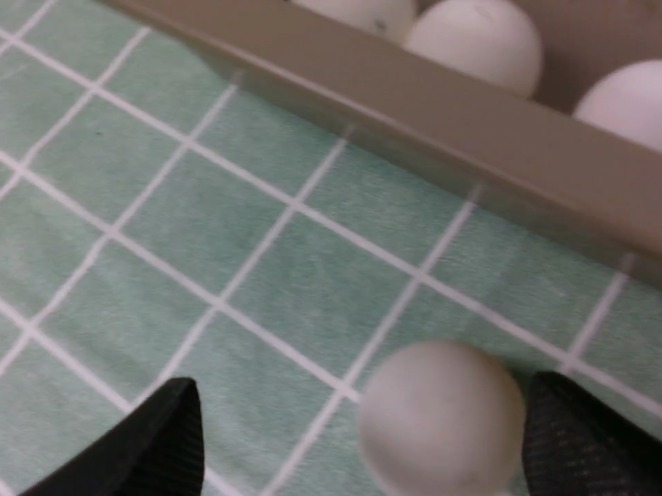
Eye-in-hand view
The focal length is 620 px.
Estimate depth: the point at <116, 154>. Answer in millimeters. Roughly 216 millimeters.
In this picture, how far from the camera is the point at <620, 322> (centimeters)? I'd estimate 16.4 centimeters.
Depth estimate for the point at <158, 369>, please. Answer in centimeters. Its depth is about 18.3 centimeters.
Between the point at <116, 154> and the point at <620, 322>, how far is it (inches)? Best guess: 6.6 inches.
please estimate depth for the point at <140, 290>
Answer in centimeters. 19.4 centimeters from the camera.
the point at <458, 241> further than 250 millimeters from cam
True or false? False.
